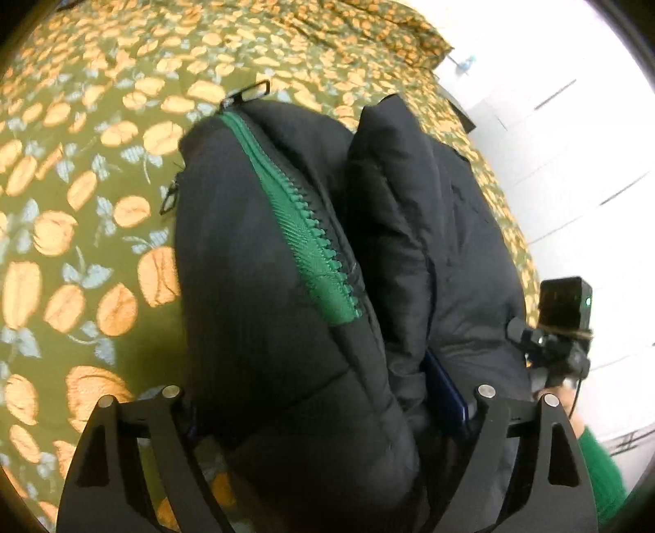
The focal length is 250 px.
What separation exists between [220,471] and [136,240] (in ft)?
0.442

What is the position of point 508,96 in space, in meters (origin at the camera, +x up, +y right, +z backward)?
(1.211, 1.264, -1.068)

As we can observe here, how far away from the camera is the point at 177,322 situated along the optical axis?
119 mm

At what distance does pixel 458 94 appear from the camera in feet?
4.361

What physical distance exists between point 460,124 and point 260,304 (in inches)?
38.50

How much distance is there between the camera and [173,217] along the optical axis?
13.8cm

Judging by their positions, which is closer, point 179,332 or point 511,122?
point 179,332

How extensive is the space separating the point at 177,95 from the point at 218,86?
2.03 inches

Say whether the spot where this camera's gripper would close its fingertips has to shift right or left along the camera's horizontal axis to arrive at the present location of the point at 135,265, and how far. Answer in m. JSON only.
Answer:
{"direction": "left", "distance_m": 0.109}

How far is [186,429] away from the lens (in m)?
0.059

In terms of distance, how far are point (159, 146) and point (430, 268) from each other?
0.203 meters

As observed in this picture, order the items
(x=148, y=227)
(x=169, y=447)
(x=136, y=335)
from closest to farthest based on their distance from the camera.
(x=169, y=447), (x=136, y=335), (x=148, y=227)

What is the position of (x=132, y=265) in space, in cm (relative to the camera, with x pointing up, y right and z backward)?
(0.4, -11.2, -11.4)

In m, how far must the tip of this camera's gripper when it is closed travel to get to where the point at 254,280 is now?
0.060

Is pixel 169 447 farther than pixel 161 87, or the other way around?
pixel 161 87

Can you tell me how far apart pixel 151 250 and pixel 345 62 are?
60.2cm

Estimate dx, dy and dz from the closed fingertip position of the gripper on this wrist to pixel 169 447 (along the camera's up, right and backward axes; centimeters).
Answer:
(-0.9, -3.9, 8.8)

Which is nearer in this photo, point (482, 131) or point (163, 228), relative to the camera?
point (163, 228)

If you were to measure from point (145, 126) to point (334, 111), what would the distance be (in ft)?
0.771

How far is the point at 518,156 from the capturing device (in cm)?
109.0

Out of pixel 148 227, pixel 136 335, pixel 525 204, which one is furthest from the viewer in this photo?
pixel 525 204

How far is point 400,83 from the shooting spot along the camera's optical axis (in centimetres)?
57.0

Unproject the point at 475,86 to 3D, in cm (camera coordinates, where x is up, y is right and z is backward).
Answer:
(136.4, 110.6, -123.2)

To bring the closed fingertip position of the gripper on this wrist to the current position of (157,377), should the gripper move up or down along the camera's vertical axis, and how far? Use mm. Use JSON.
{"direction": "down", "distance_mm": 20}

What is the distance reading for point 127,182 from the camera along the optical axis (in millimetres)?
125

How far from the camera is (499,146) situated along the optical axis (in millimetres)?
1209

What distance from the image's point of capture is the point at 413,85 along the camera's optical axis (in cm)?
64.4
